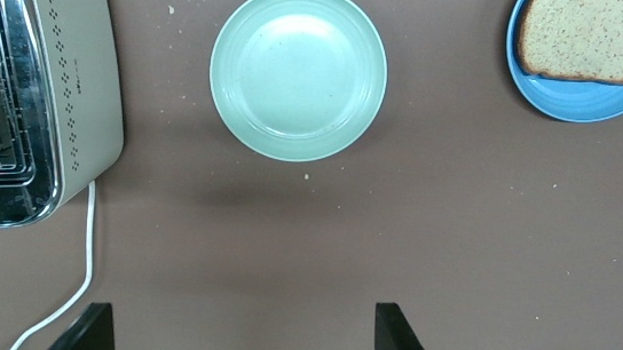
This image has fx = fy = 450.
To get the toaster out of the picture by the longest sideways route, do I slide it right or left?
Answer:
right
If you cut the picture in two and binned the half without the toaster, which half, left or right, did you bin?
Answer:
right
